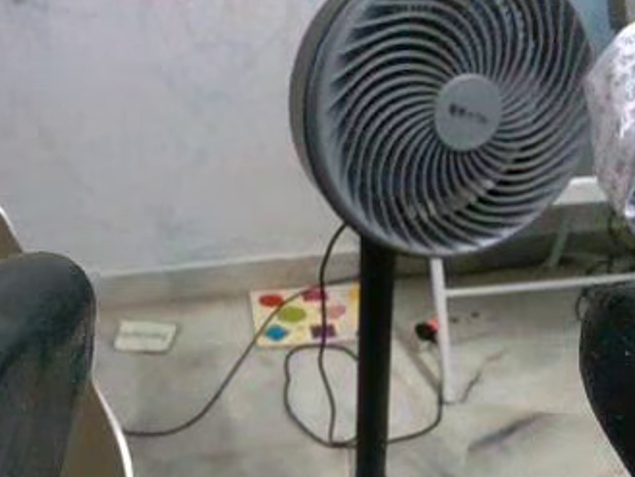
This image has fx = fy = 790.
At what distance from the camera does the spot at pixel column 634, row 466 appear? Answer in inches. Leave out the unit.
4
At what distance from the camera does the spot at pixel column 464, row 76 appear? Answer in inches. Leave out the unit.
25
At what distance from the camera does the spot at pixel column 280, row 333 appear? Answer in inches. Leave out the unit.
60
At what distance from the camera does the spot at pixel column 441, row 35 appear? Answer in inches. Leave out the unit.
25
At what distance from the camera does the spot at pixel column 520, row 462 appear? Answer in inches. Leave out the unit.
48
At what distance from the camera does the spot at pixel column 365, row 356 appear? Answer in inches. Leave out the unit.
34
